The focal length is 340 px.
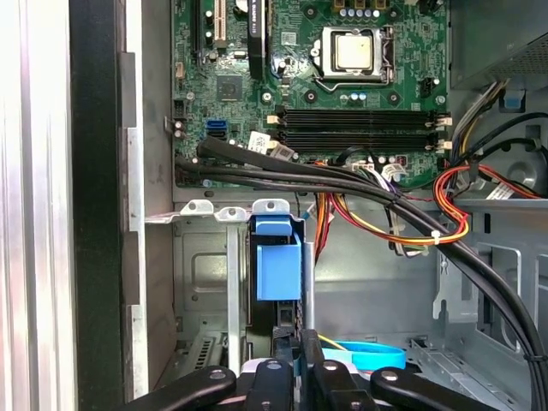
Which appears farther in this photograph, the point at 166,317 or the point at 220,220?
the point at 166,317

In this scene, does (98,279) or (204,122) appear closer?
(98,279)

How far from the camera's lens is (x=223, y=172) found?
0.767 feet

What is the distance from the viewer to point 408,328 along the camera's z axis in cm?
32.5

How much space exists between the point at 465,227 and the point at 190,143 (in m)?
0.226

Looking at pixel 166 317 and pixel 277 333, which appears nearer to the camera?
pixel 277 333

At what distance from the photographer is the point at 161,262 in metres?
0.266

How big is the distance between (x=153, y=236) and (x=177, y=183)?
0.060m

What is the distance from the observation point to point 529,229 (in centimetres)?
21.7

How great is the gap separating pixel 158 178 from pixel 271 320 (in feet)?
0.480

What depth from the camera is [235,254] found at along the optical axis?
0.162 m

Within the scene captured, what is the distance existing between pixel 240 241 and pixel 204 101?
0.577 ft

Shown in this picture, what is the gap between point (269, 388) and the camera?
0.312 feet

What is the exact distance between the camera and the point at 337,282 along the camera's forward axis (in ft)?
1.052

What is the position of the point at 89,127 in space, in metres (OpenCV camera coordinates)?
(-0.075, -0.034, 0.137)

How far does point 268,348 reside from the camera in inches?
6.55

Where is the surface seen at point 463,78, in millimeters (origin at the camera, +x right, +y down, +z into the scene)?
(168, -117, 298)

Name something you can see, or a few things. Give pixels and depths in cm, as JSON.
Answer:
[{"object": "disk", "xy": [276, 258], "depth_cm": 15.9}]
